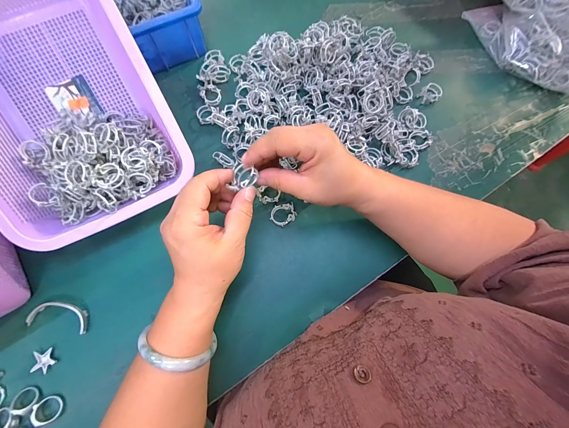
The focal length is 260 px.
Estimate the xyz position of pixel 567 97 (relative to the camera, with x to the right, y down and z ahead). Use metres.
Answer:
(0.401, -0.165, 0.362)

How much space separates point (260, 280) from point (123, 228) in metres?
0.183

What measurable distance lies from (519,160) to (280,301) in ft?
1.196

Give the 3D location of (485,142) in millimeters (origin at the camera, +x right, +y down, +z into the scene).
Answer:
(273, -97, 346)

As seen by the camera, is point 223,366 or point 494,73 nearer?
point 223,366

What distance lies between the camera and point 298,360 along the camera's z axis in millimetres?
214

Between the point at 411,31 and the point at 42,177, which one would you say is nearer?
the point at 42,177

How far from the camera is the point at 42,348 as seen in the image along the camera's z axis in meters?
0.274

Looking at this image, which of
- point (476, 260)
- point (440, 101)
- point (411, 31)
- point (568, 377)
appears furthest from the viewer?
point (411, 31)

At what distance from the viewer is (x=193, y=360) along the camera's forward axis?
21.8 centimetres

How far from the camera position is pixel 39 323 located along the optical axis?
0.281 meters

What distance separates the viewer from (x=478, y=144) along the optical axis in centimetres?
34.7

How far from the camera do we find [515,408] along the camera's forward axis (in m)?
0.143

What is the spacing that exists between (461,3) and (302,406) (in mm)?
579

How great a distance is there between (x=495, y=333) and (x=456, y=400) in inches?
2.19

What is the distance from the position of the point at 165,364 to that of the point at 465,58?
0.536 metres

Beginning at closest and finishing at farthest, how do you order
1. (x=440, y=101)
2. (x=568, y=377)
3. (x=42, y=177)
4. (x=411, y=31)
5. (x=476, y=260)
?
(x=568, y=377)
(x=476, y=260)
(x=42, y=177)
(x=440, y=101)
(x=411, y=31)

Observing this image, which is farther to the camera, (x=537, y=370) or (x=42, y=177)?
(x=42, y=177)

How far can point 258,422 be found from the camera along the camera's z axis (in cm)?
18.1

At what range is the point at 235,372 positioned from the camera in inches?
10.63

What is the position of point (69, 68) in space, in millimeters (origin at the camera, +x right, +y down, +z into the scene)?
(-246, -166, 292)

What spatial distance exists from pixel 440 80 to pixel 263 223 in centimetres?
32.5

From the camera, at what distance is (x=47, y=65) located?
0.948 feet
